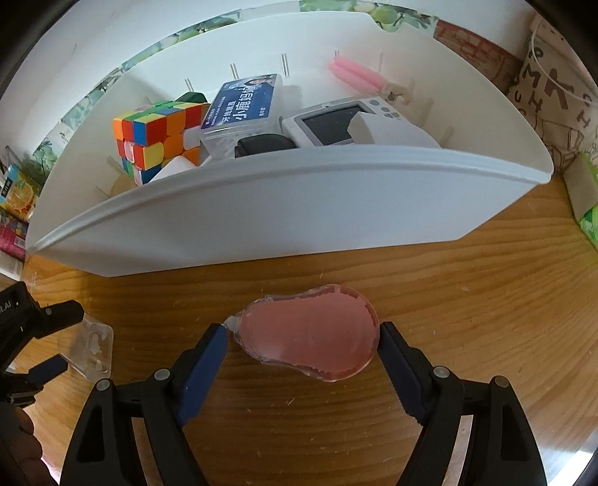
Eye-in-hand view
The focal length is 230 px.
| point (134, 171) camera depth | 13 centimeters |
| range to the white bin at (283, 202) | 7 centimeters |
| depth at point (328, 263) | 13 centimeters |
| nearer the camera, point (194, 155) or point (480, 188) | point (480, 188) |
